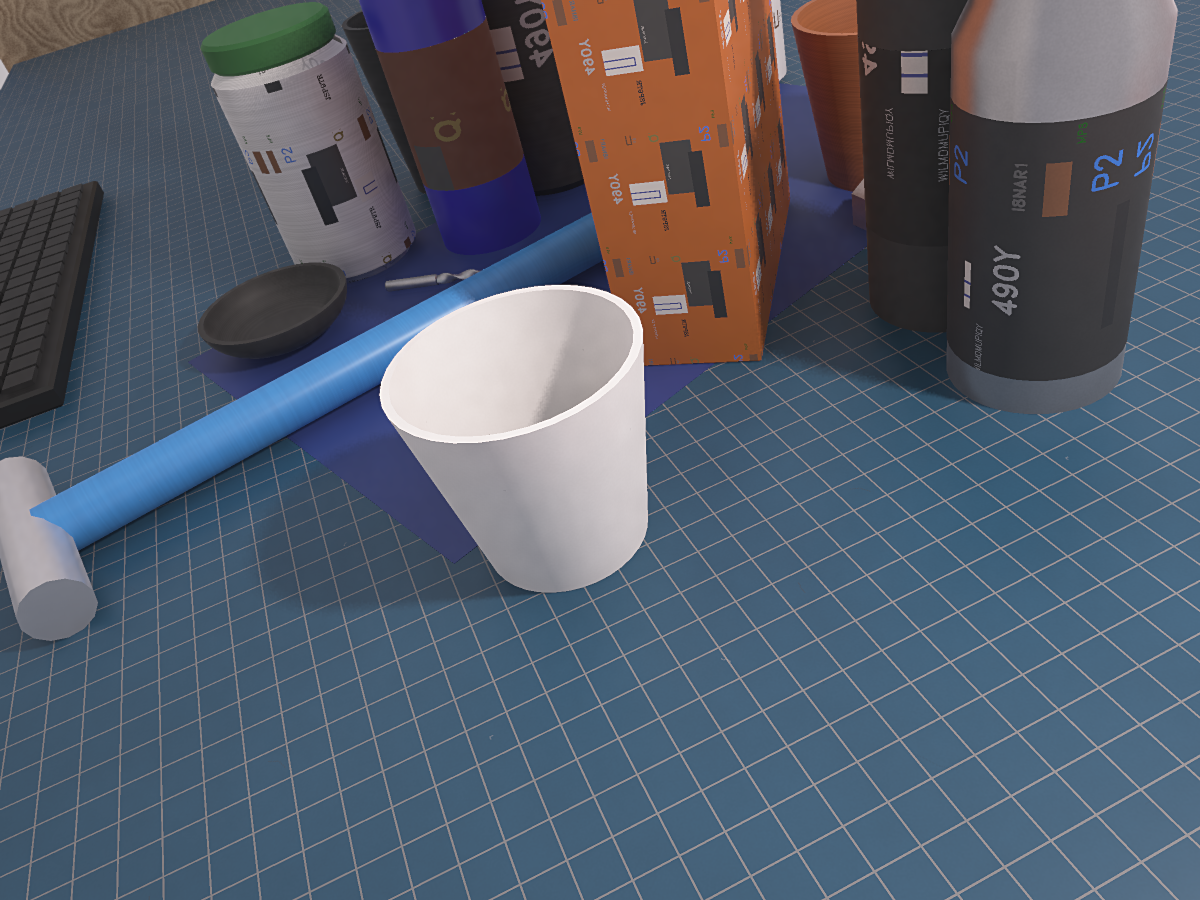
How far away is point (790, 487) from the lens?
33.9 cm

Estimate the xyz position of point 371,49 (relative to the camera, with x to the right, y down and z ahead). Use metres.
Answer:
(-0.136, -0.239, 0.563)

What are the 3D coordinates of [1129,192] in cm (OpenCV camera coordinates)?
(16.3, -7.9, 29.0)

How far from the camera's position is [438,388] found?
0.33 metres

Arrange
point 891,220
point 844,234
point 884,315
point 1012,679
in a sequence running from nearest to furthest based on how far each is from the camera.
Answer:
point 1012,679 → point 891,220 → point 884,315 → point 844,234

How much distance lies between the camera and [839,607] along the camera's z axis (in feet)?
0.96

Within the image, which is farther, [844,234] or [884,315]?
[844,234]

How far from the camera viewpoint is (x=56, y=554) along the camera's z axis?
0.36 m

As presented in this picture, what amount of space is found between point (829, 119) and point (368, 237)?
25.8 centimetres

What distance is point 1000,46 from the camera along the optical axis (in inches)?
10.71

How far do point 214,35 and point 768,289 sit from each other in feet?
1.05

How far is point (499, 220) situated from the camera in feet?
1.74

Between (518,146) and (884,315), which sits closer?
(884,315)

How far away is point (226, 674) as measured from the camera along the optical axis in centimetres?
32.8

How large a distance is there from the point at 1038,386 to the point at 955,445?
3.5 cm

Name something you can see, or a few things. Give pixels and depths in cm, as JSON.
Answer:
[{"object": "bowl", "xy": [275, 311], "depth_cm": 53.1}, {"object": "hammer", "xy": [223, 442], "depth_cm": 41.1}]

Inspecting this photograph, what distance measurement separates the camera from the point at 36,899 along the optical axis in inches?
10.81

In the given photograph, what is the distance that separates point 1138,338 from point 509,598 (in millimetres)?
258
